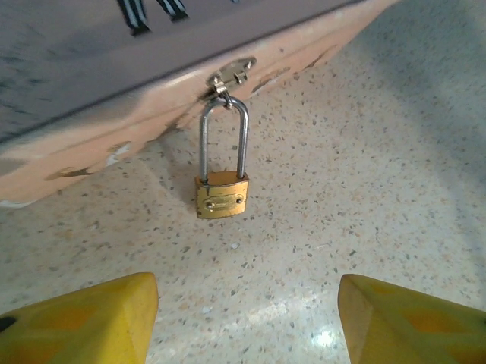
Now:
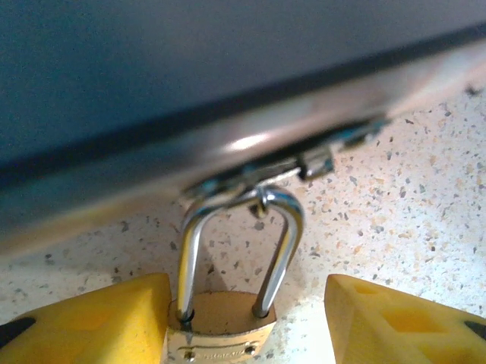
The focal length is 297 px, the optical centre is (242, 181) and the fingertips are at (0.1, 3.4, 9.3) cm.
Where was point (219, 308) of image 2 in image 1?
[220, 177]
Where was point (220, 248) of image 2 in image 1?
[215, 161]
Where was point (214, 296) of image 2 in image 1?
[217, 173]
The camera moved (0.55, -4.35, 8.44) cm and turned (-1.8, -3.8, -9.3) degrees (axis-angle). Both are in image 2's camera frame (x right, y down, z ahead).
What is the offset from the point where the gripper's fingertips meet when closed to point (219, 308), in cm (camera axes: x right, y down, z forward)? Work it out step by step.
In image 1: (220, 177)
Lens distortion: small
Without the rotation = (220, 177) rotated by (1.8, 3.8, 9.3) degrees = (241, 166)
Disparity in y = 166 - 308 = -142 px
Pixels from centre = 166 - 181 = -15 px
Depth = (focal length × move down - pixels from centre × move ahead) / disparity = (297 × (-4.35) - (-15) × 8.44) / (-142) = (-1291.95 - (-126.6)) / (-142) = -1165.35 / (-142) = 8.2 cm
Right of the camera = (x - centre x) × depth / focal length = (219 - 242) × 8.2 / 297 = -0.6 cm
Down from the camera = (y - centre y) × depth / focal length = (308 - 181) × 8.2 / 297 = 3.5 cm
From the fingertips = (right, down, depth) - fingertips = (-0.6, 3.5, 8.2) - (0.1, 3.4, 9.3) = (-0.7, 0.1, -1.1) cm
If I closed now, would that point be between the fingertips? yes
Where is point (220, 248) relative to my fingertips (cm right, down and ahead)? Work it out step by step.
In image 1: (215, 161)
Lens distortion: small
Without the rotation = (215, 161) rotated by (1.8, 3.8, 9.3) degrees = (239, 149)
Disparity in y = 149 - 248 = -99 px
Pixels from centre = 149 - 181 = -32 px
Depth = (focal length × move down - pixels from centre × move ahead) / disparity = (297 × (-4.35) - (-32) × 8.44) / (-99) = (-1291.95 - (-270.08)) / (-99) = -1021.87 / (-99) = 10.3 cm
Right of the camera = (x - centre x) × depth / focal length = (220 - 242) × 10.3 / 297 = -0.8 cm
Down from the camera = (y - centre y) × depth / focal length = (248 - 181) × 10.3 / 297 = 2.3 cm
From the fingertips = (right, down, depth) - fingertips = (-0.8, 2.3, 10.3) - (0.1, 3.4, 9.3) = (-0.9, -1.1, 1.0) cm
If I closed now, would that point be between the fingertips? maybe
